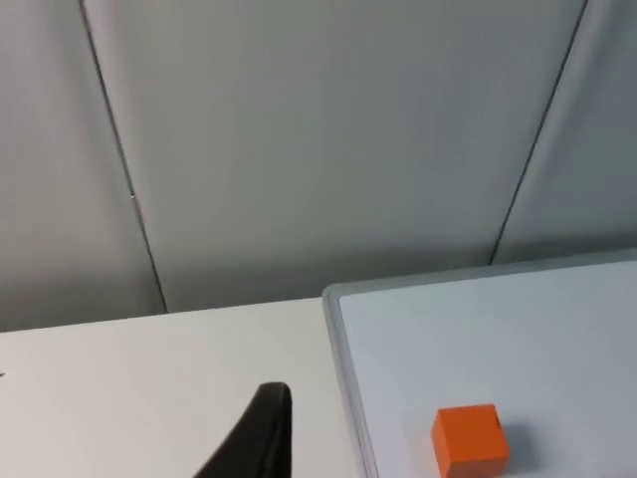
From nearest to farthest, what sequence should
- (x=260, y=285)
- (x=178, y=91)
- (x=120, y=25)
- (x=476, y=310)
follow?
(x=120, y=25)
(x=178, y=91)
(x=476, y=310)
(x=260, y=285)

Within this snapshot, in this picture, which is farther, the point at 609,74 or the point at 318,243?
the point at 318,243

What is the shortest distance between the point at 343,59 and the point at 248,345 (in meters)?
0.305

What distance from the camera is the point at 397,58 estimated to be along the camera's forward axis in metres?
0.527

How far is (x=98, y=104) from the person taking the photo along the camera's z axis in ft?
1.730

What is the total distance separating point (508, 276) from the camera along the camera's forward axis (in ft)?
2.300

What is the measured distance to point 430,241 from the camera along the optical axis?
2.344 ft

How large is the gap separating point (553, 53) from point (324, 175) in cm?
23.6

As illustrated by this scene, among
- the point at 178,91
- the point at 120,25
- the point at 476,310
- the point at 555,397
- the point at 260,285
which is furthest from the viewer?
the point at 260,285

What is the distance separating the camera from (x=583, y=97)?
22.67 inches

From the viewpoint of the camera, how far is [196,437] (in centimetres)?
57.4

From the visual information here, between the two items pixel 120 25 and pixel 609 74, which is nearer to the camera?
pixel 120 25

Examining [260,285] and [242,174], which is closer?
[242,174]

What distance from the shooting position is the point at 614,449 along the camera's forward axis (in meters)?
0.563

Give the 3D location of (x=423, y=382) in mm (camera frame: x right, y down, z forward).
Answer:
(100, 132, 608)

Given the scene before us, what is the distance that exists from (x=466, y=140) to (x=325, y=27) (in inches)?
7.48

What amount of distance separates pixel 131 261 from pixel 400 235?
0.305 metres

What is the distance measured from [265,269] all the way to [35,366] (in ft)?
0.858

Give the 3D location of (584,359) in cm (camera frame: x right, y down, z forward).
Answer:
(26.7, 11.2, 62.8)

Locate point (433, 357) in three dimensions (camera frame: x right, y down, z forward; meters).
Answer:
(0.114, 0.110, 0.628)

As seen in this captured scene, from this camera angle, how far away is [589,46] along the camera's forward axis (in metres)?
0.534

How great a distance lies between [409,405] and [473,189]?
23.9 centimetres

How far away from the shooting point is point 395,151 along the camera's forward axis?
1.988 feet
